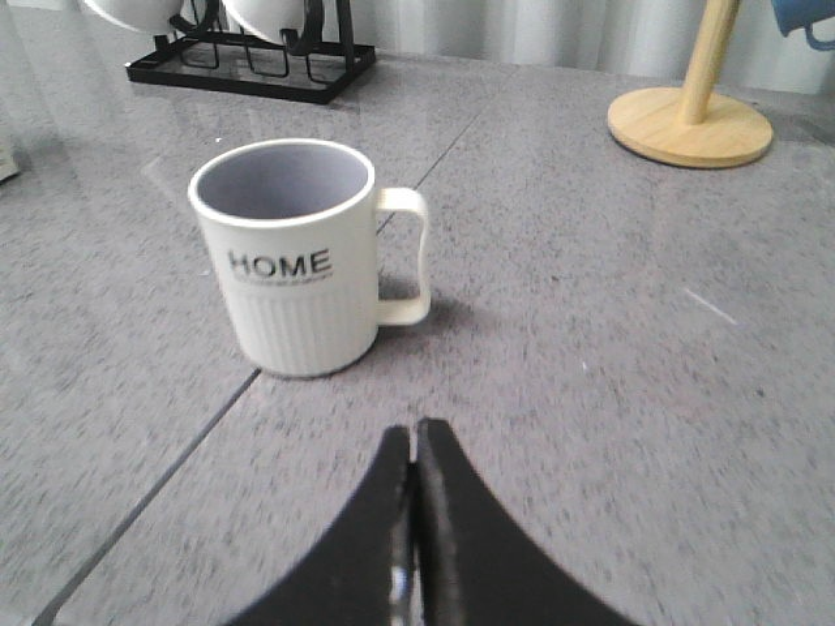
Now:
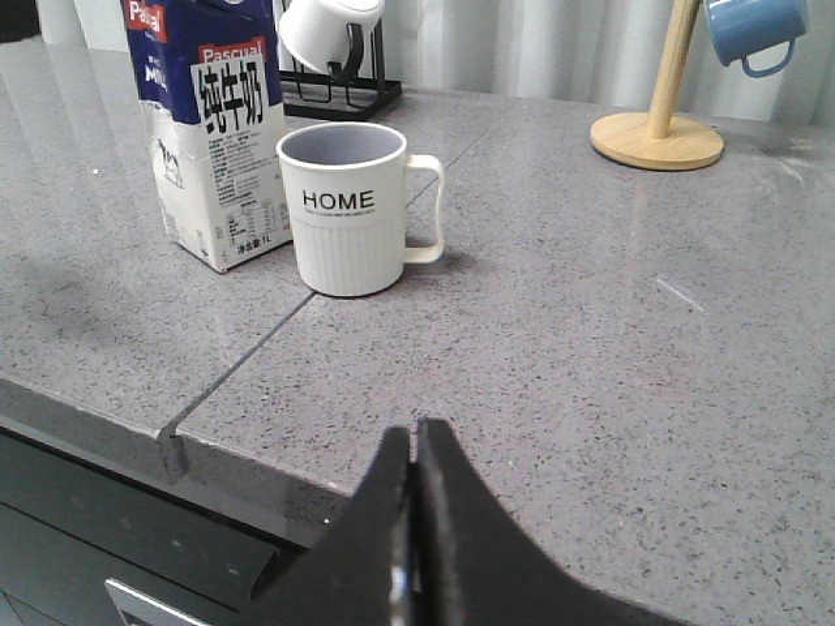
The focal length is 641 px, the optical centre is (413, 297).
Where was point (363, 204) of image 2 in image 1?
[315, 268]
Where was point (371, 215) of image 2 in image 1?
[327, 281]
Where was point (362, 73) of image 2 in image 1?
[326, 35]
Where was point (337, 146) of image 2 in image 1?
[282, 173]
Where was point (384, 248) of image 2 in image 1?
[348, 317]
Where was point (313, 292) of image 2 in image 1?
[257, 370]
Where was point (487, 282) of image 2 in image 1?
[488, 347]
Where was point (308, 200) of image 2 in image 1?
[238, 264]
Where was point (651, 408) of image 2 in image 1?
[727, 575]
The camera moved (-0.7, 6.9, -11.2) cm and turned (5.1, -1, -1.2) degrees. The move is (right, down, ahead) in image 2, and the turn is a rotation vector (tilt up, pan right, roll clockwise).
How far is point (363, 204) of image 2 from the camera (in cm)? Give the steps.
Same point in image 1: (315, 268)
Lens distortion: small
Without the rotation = (315, 268) rotated by (-5.1, 1, 1.2) degrees = (326, 323)
Disparity in y = 323 - 204 = 119 px
Pixels from centre = 323 - 297 = 26 px
Depth = (focal length · move down - pixels from centre · move ahead) / disparity = (641 · 6.9 - 26 · (-11.2)) / 119 = (4422.9 - (-291.2)) / 119 = 4714.1 / 119 = 39.6 cm
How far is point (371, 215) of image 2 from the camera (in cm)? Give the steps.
Same point in image 1: (327, 281)
Lens distortion: small
Without the rotation = (327, 281) rotated by (-5.1, 1, 1.2) degrees = (338, 336)
Disparity in y = 336 - 215 = 121 px
Pixels from centre = 336 - 297 = 39 px
Depth = (focal length · move down - pixels from centre · move ahead) / disparity = (641 · 6.9 - 39 · (-11.2)) / 121 = (4422.9 - (-436.8)) / 121 = 4859.7 / 121 = 40.2 cm
